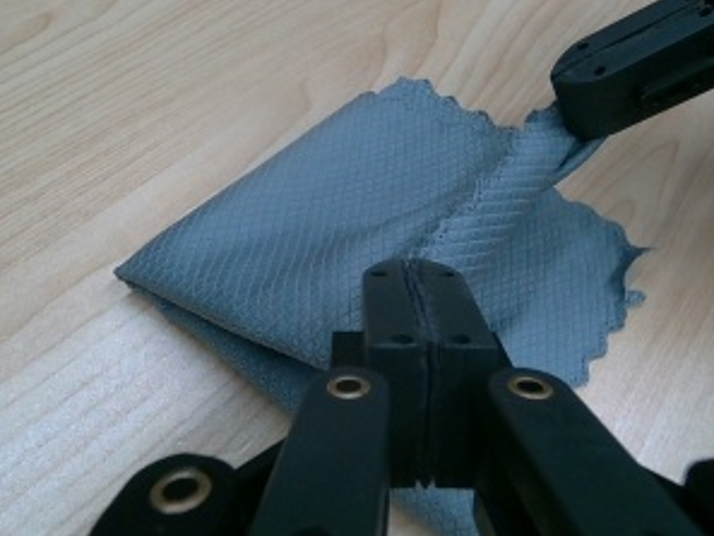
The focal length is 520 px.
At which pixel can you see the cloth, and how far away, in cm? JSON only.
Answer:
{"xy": [328, 239], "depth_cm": 16.6}

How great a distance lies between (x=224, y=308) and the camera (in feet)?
0.450

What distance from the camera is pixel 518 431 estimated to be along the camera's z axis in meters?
0.060

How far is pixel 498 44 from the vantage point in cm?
24.7

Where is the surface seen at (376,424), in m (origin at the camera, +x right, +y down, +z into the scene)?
(0.002, 0.019, 0.063)

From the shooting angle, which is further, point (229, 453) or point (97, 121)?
point (97, 121)

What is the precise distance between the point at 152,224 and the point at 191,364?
2.00 inches

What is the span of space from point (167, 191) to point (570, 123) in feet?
0.426

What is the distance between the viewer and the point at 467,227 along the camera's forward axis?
124mm

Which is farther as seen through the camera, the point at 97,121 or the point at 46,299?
the point at 97,121

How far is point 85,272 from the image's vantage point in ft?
0.521

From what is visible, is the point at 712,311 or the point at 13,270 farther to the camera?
the point at 712,311

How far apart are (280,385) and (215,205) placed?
0.062 m

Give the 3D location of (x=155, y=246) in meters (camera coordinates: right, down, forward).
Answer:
(-0.059, -0.006, 0.151)

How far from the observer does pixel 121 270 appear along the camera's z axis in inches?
6.06

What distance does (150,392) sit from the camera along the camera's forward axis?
14.4cm

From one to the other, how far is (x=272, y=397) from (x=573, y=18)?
0.247 meters

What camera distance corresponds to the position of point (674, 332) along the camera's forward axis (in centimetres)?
17.9
